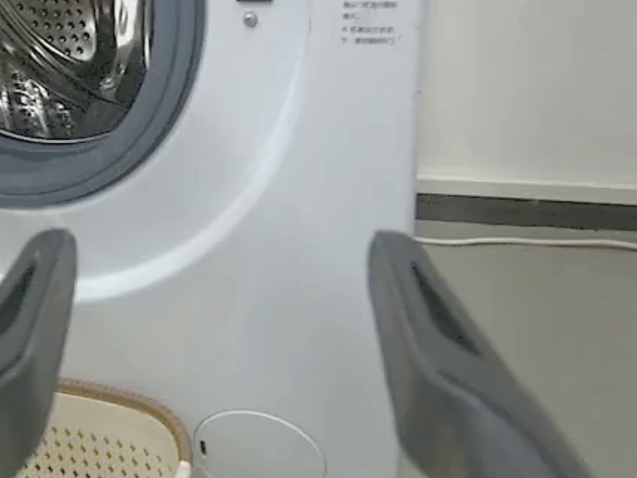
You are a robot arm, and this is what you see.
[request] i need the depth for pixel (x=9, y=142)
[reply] 55.0 centimeters
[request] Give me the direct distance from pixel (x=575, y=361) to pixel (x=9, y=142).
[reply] 64.6 centimeters
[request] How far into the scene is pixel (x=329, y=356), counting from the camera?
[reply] 54.7 centimeters
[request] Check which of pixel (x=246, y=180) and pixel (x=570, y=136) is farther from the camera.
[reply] pixel (x=570, y=136)
